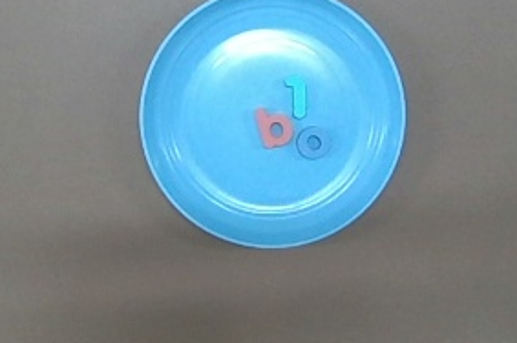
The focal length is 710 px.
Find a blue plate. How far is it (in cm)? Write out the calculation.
Location: (273, 99)
Opposite edges: (141, 116), (404, 116)
Size in pixels = 404 - 141 = 263 px
Real size ~ 19.7 cm
Depth = focal length * real size / size in pixels = 710 * 19.7 / 263 = 53.2 cm
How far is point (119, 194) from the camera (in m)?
0.558
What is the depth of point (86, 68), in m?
0.549
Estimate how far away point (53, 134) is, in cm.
55.4
